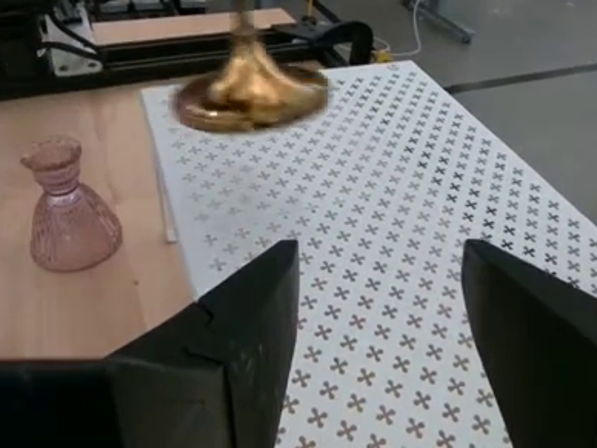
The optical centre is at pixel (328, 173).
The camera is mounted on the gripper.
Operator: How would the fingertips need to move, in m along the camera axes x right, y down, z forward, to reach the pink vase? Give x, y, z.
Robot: -0.202, 0.028, 0.264
